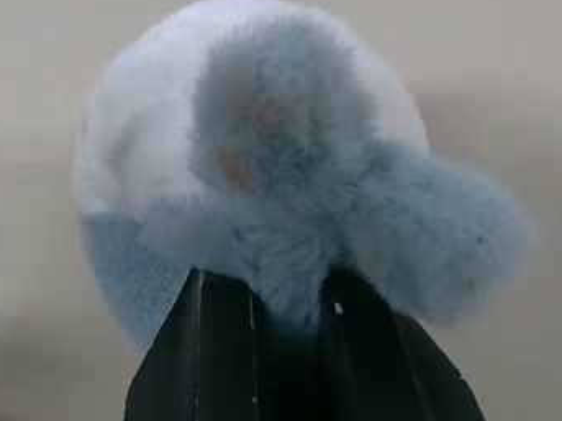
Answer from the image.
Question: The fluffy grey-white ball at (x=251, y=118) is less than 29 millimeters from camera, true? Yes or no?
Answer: No

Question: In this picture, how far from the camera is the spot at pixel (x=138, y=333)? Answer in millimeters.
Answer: 97 millimeters

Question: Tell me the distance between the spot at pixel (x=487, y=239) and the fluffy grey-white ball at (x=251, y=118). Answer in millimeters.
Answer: 29 millimeters

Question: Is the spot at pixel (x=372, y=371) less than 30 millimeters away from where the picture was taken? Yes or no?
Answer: No

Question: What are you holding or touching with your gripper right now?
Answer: I'm gripping a fluffy blue-grey and white plush object.

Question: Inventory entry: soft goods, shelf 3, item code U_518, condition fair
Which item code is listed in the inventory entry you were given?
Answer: The item code listed is U_518.

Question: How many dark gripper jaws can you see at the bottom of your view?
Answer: Two jaws

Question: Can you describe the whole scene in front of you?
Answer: A fluffy blue-grey and white plush object fills much of the view, with a rounded white part and a furry flap sticking out to the right. My dark gripper jaws come up from the bottom edge and meet its fur. The background is a blurry, plain beige-grey.

